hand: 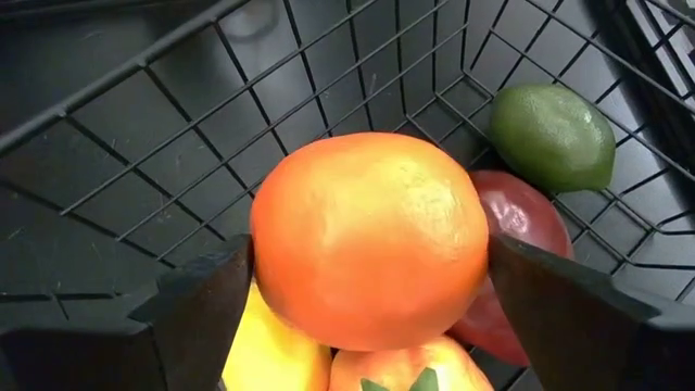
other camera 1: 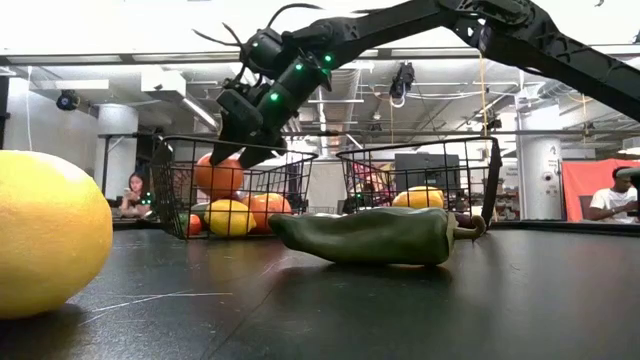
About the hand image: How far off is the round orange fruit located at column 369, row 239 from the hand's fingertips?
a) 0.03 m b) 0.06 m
a)

